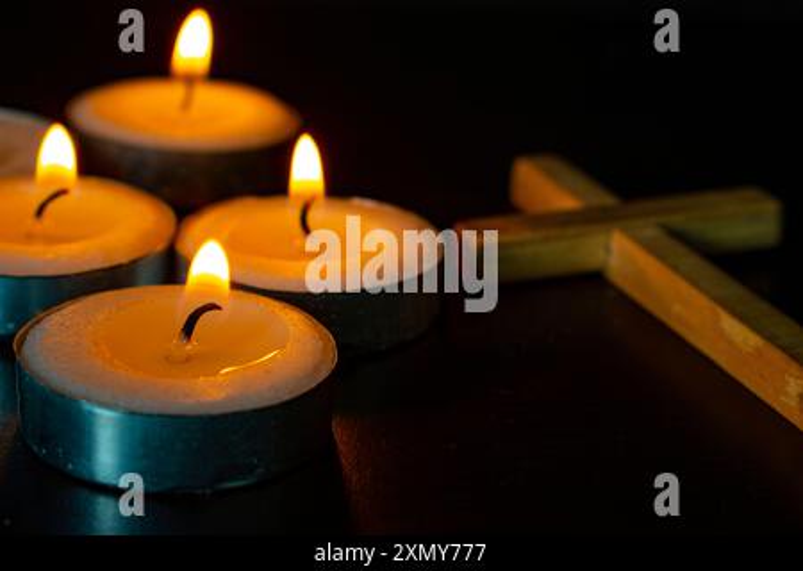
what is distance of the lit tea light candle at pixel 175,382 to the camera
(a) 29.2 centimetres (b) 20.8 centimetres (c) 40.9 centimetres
a
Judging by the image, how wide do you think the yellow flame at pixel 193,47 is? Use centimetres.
0.6 centimetres
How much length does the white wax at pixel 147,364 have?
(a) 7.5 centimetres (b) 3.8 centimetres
b
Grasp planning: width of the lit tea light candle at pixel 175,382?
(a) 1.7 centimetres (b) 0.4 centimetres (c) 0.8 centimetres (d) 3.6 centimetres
d
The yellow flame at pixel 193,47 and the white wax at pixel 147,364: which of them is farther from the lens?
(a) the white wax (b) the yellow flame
b
